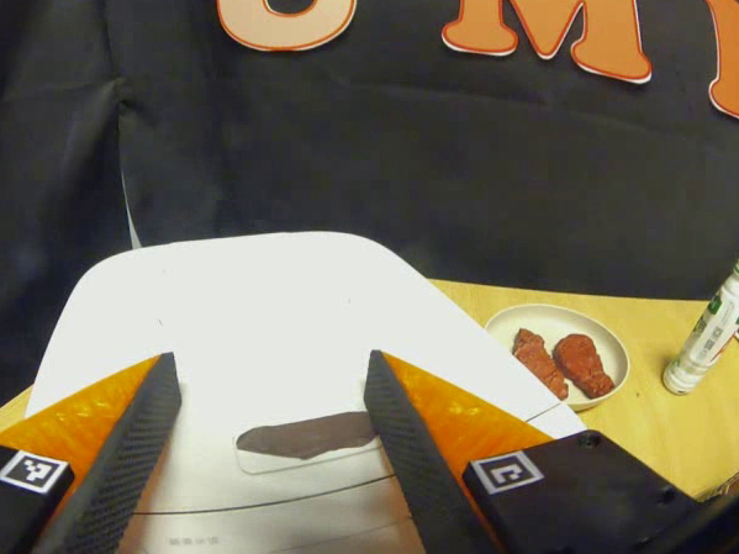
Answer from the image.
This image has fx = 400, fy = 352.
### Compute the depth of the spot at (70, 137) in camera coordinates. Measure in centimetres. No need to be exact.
58

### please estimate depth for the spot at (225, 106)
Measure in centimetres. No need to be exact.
64

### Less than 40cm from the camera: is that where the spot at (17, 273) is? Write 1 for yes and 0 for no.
0

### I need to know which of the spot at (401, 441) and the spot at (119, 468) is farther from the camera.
spot at (401, 441)

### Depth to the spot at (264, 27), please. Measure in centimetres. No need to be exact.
54

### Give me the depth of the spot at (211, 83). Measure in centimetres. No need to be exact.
63

